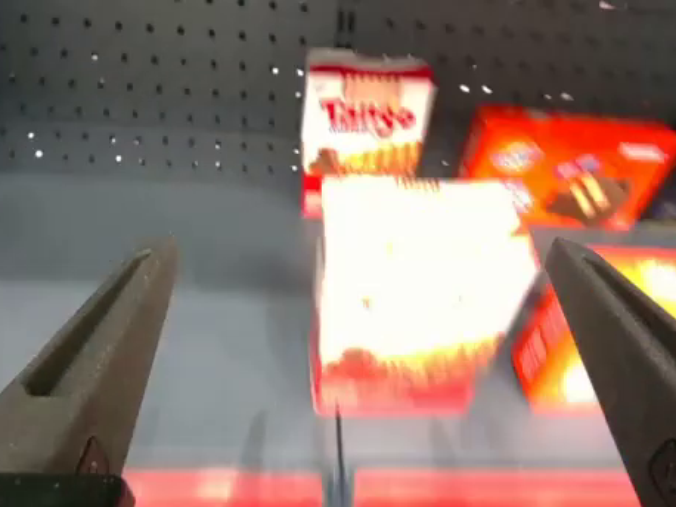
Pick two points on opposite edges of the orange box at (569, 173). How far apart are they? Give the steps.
Real span ≈ 10.8 cm
Opposite edges: (564, 225), (576, 115)
Apparent span = sqrt((576 - 564)^2 + (225 - 115)^2) = 111 px
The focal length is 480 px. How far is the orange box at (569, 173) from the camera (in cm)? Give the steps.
Depth = focal length * real span / apparent span = 480 * 10.8 / 111 = 46.7 cm
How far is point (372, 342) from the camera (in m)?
0.270
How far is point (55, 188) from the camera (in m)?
0.449
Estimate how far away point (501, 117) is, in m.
0.450
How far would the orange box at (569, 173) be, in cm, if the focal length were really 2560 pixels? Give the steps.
Depth = focal length * real span / apparent span = 2560 * 10.8 / 111 = 249.1 cm
